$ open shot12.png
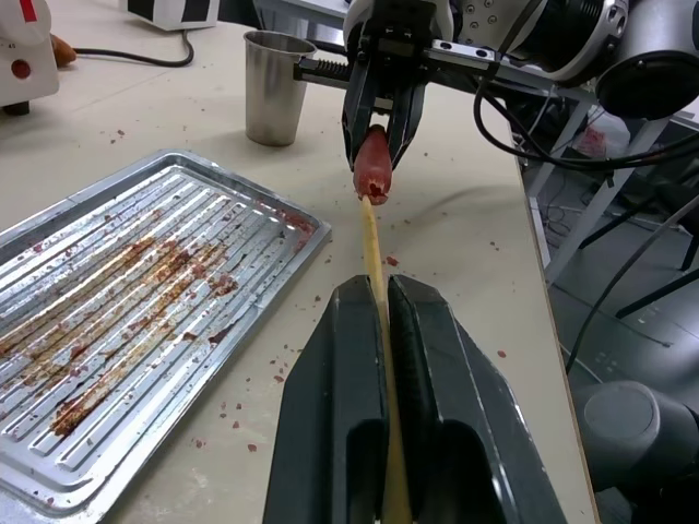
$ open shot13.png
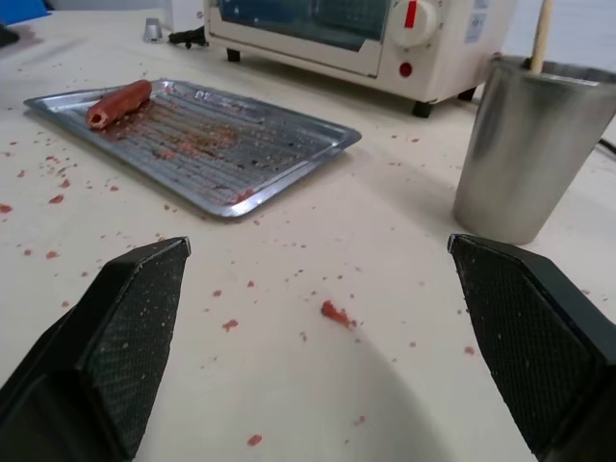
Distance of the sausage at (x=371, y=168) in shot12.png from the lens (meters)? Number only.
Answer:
0.178
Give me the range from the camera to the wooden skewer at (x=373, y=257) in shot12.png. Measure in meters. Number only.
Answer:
0.129
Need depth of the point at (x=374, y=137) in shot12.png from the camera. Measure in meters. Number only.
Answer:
0.204
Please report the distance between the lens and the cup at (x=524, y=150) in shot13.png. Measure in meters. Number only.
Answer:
0.180
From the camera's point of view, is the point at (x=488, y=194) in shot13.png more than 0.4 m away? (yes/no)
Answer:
no
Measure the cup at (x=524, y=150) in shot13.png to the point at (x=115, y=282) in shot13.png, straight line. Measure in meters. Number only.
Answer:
0.185
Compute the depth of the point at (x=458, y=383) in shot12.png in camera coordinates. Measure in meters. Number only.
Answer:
0.064
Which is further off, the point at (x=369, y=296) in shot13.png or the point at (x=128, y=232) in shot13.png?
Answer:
point at (x=128, y=232) in shot13.png
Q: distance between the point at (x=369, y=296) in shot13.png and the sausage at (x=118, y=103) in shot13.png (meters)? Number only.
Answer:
0.263
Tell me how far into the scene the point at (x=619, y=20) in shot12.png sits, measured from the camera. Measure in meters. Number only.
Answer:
0.281
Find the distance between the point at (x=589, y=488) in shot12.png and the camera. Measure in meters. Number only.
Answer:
0.192
